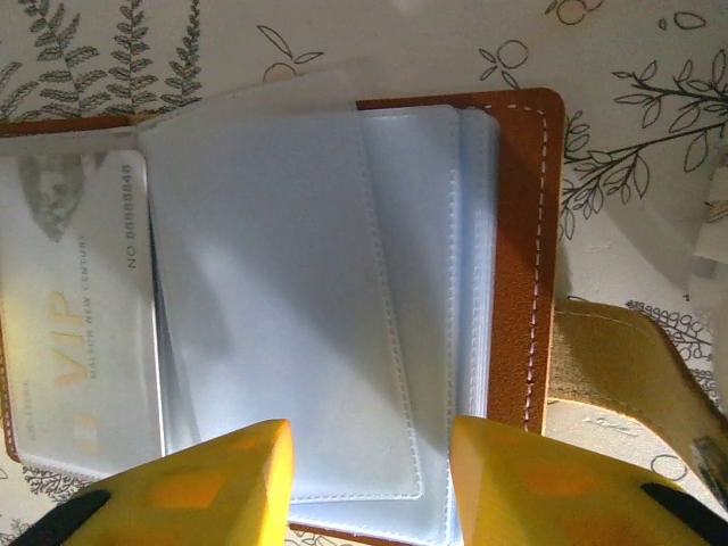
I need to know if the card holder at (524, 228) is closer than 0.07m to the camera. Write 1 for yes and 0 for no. 0
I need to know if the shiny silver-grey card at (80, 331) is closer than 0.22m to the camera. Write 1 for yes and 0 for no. 1
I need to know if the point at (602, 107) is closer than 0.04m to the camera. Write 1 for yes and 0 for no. 0
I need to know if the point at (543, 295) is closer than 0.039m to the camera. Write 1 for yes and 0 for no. 0
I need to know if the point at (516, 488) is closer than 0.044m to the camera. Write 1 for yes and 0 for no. 0
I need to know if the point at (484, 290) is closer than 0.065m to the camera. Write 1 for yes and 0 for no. 0
